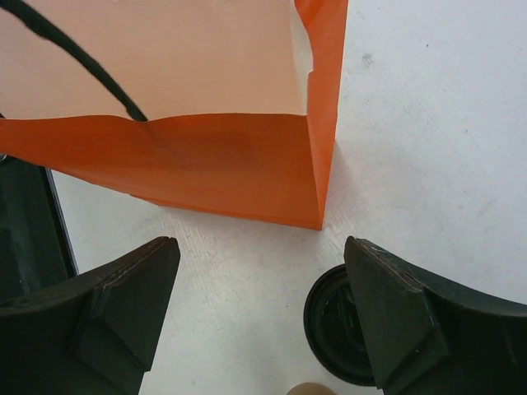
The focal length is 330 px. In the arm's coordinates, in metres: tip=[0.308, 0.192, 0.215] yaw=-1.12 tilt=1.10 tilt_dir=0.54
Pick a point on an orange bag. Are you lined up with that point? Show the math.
Orange bag: pixel (233, 144)
Going straight down, the gripper lands at: (288, 256)
Error right in the picture ≈ -0.006 m
Error up in the picture ≈ 0.037 m
Picture right, in the arm's axes = (cos(yaw), sin(yaw)) = (cos(-1.12), sin(-1.12)) = (0.436, -0.900)
Picture up, in the arm's axes = (-sin(yaw), cos(yaw)) = (0.900, 0.436)
Move = error right × picture right + error up × picture up = -0.006 × (0.436, -0.900) + 0.037 × (0.900, 0.436) = (0.031, 0.022) m
Target = tip + move = (0.308, 0.192) + (0.031, 0.022) = (0.339, 0.214) m
Length of the move = √(0.031² + 0.022²) = 0.038 m
Lined up (within 0.02 m)? 0.038 ≥ 0.02, so no
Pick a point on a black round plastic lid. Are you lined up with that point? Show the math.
Black round plastic lid: pixel (333, 332)
Going straight down, the gripper lands at: (288, 256)
Error right in the picture ≈ 0.039 m
Error up in the picture ≈ -0.059 m
Picture right, in the arm's axes = (cos(yaw), sin(yaw)) = (cos(-1.12), sin(-1.12)) = (0.436, -0.900)
Picture up, in the arm's axes = (-sin(yaw), cos(yaw)) = (0.900, 0.436)
Move = error right × picture right + error up × picture up = 0.039 × (0.436, -0.900) + (-0.059) × (0.900, 0.436) = (-0.036, -0.061) m
Target = tip + move = (0.308, 0.192) + (-0.036, -0.061) = (0.272, 0.131) m
Length of the move = √((-0.036)² + (-0.061)²) = 0.071 m
Lined up (within 0.02 m)? 0.071 ≥ 0.02, so no
